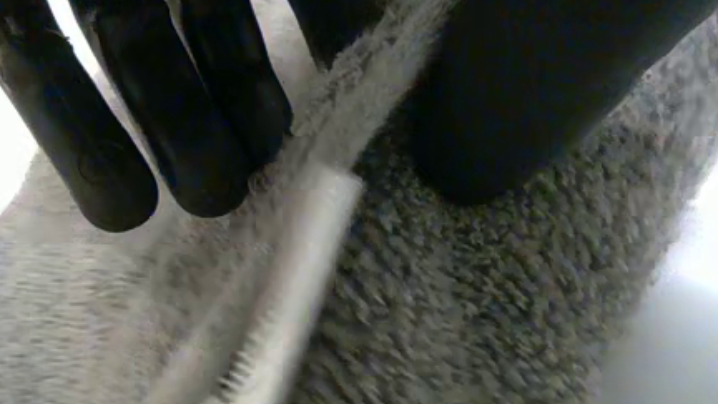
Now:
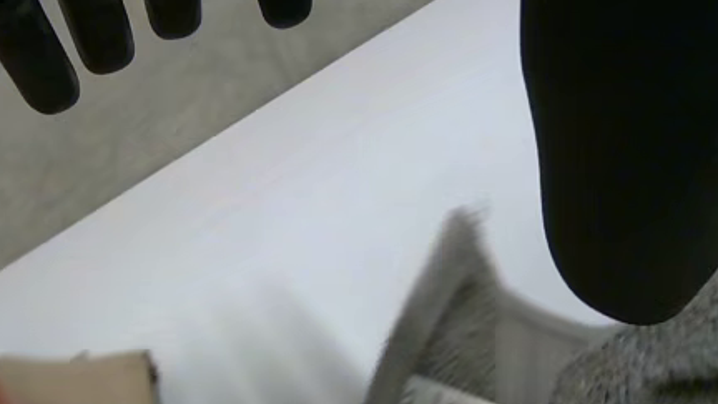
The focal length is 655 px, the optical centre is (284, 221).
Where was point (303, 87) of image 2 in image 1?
out of view
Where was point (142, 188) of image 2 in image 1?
out of view
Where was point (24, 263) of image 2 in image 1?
out of view
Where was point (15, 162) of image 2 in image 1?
out of view
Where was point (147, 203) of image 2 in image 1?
out of view
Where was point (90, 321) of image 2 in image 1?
out of view
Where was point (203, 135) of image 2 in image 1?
out of view
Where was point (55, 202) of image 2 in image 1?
out of view
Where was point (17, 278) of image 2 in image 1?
out of view
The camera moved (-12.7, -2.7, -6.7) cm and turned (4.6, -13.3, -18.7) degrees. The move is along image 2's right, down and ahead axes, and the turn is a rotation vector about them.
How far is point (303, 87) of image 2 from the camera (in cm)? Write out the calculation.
Match in image 1: out of view, so can't triangulate
Depth ≈ 65.6 cm
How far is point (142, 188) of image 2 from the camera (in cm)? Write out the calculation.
Match in image 1: out of view, so can't triangulate
Depth ≈ 63.0 cm
